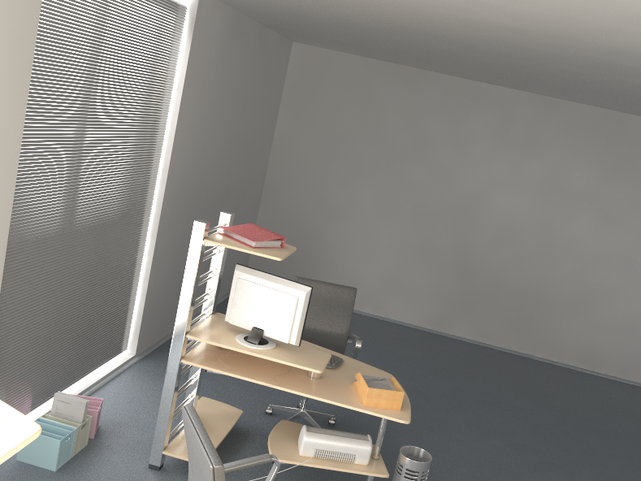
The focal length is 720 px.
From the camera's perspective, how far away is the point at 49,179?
13.7ft

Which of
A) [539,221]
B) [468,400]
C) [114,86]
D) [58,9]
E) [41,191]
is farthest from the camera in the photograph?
[539,221]

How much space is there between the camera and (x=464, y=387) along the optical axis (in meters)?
7.00

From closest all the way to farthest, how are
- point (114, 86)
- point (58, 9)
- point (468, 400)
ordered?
1. point (58, 9)
2. point (114, 86)
3. point (468, 400)

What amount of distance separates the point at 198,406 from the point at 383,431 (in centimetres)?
138

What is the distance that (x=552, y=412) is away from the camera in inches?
269

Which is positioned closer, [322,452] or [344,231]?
[322,452]

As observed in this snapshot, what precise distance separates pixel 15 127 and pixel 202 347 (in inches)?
68.2

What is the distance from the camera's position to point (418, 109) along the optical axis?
8.30 m

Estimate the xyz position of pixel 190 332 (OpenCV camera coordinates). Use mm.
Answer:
(-772, 548, 4324)

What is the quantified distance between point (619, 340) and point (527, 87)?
124 inches

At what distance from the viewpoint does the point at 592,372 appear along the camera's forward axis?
8.33m

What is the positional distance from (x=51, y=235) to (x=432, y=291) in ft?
17.0

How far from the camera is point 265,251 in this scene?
4.18 meters

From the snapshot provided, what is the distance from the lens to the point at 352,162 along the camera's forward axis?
8.54 metres

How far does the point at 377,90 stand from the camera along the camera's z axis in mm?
8356

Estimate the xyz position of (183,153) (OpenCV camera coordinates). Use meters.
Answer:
(-1.12, -0.71, 5.92)

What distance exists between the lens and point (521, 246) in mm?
8300

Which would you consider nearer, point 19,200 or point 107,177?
point 19,200

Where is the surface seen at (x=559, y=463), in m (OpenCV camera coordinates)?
(1.92, 1.79, 5.73)

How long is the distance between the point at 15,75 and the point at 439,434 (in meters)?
4.09

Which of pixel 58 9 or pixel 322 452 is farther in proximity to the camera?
pixel 322 452

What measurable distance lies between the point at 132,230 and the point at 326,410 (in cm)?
208
